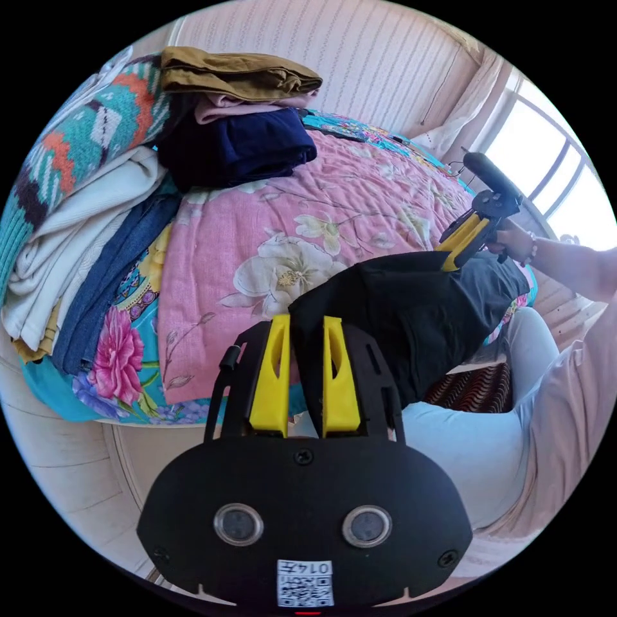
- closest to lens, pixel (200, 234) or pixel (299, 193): pixel (200, 234)
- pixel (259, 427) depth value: 61 millimeters
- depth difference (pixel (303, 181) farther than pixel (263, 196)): 49 millimeters
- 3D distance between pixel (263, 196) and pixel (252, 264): 167 millimeters
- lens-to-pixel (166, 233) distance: 243 millimeters
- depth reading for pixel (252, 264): 245 millimeters
